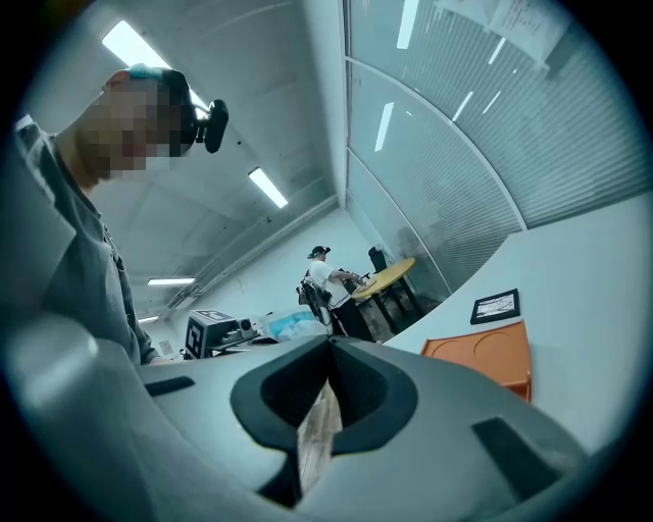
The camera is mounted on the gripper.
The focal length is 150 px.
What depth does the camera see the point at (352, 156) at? 1.803 m.
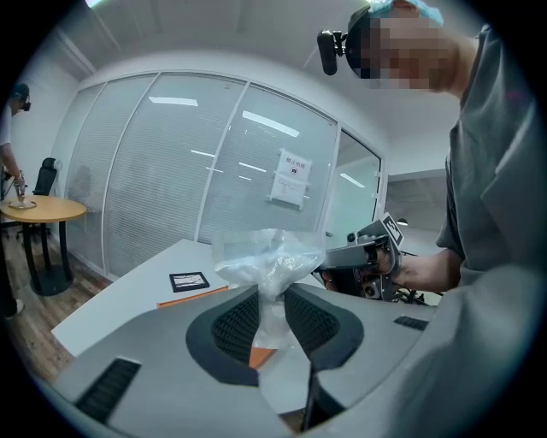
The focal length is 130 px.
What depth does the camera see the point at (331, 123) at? 1.220 m.
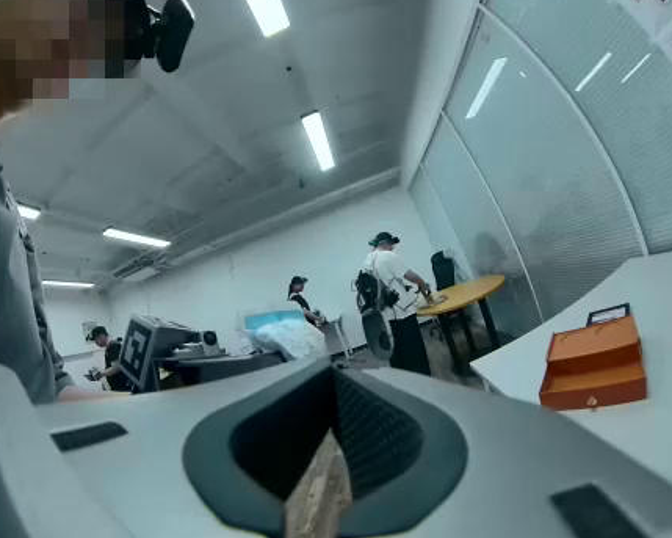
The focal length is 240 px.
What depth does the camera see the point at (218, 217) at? 4.072 m.
